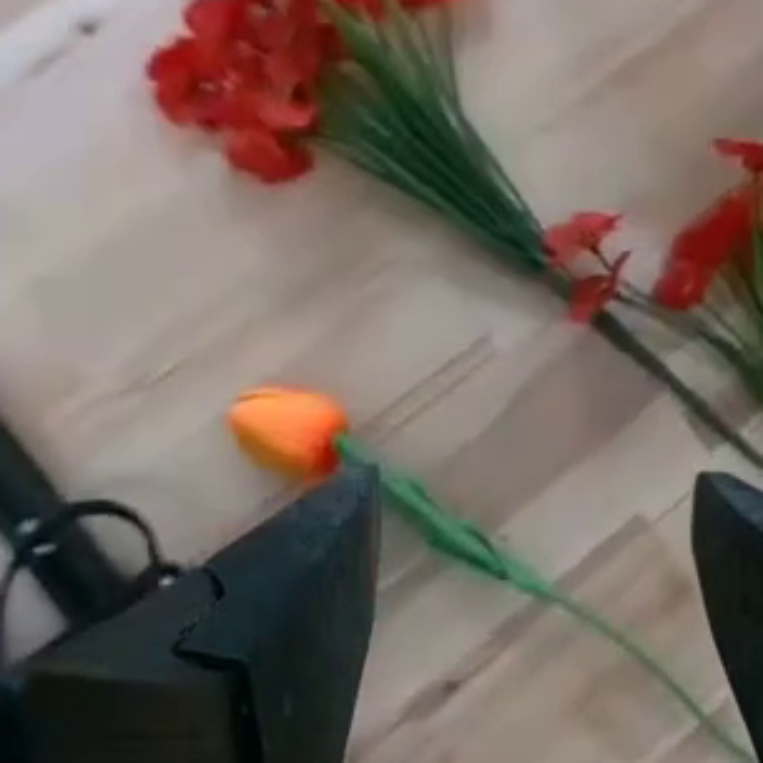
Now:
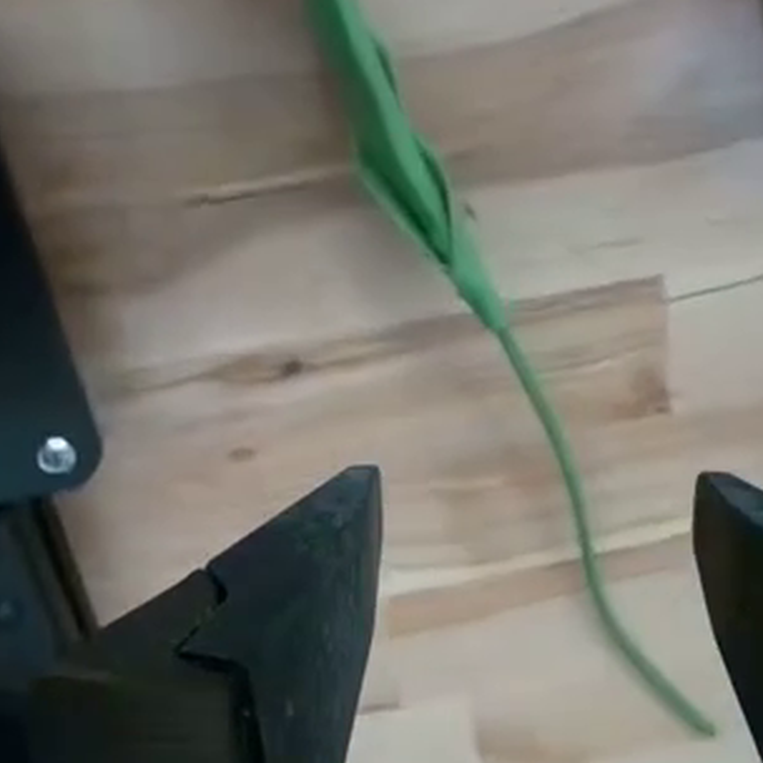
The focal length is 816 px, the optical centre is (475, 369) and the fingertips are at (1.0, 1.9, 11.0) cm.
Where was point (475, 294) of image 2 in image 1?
[532, 586]
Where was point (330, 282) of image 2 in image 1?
[448, 621]
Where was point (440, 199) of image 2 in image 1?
[482, 544]
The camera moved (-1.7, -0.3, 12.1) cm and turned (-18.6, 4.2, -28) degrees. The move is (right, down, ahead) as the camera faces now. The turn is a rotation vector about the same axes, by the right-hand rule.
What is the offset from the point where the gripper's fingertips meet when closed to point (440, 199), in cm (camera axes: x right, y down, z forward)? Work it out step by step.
Match in image 1: (482, 544)
Lens distortion: small
Without the rotation = (482, 544) rotated by (18.6, -4.2, 28) degrees = (406, 255)
Disparity in y = 255 - 199 = 56 px
Pixels from centre = 255 - 369 = -114 px
Depth = (focal length × move down - pixels from centre × move ahead) / disparity = (816 × (-0.3) - (-114) × 12.1) / 56 = (-244.8 - (-1379.4)) / 56 = 1134.6 / 56 = 20.3 cm
Right of the camera = (x - centre x) × depth / focal length = (440 - 475) × 20.3 / 816 = -0.9 cm
Down from the camera = (y - centre y) × depth / focal length = (199 - 369) × 20.3 / 816 = -4.2 cm
Offset = (right, down, depth) - fingertips = (-0.9, -4.2, 20.3) - (1.0, 1.9, 11.0) = (-1.9, -6.1, 9.3) cm
Would closing now pinch that exact spot? no
